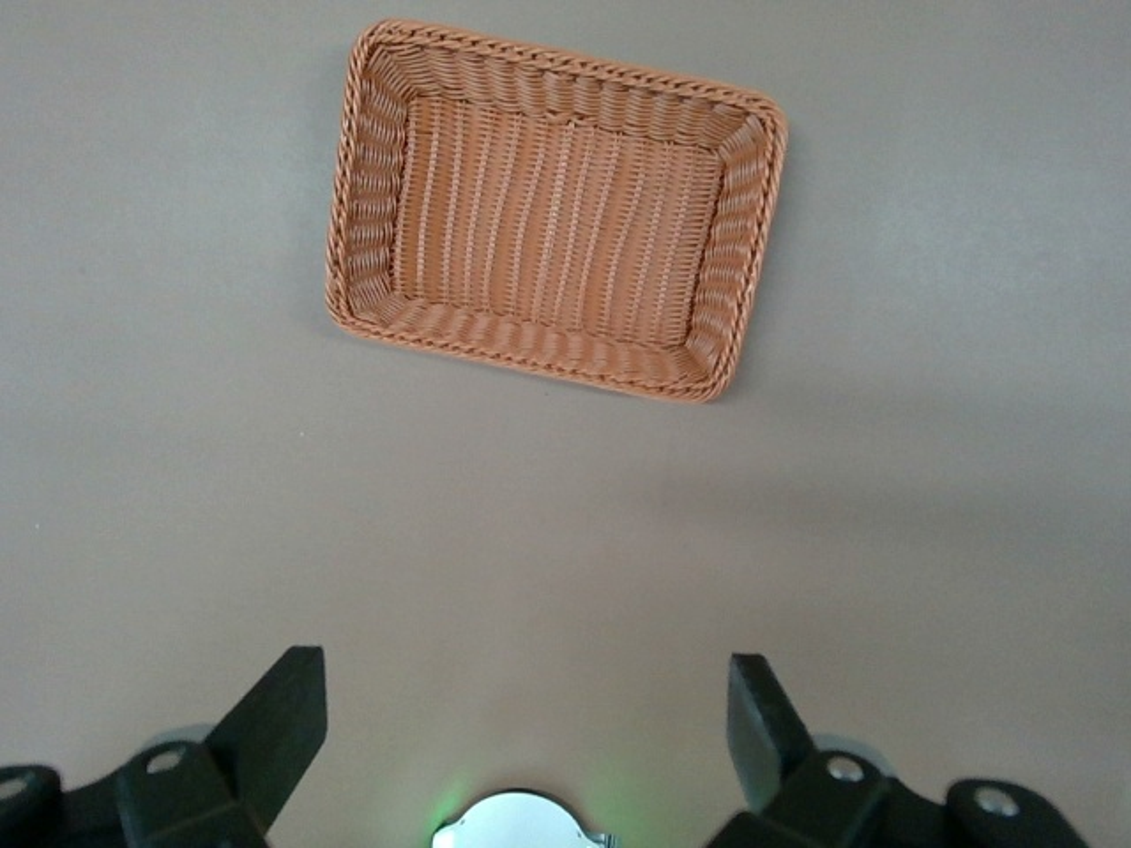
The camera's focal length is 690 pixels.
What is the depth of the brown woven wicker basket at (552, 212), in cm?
54.3
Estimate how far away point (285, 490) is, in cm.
66.0
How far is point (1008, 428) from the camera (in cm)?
62.0
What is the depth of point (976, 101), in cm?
56.5
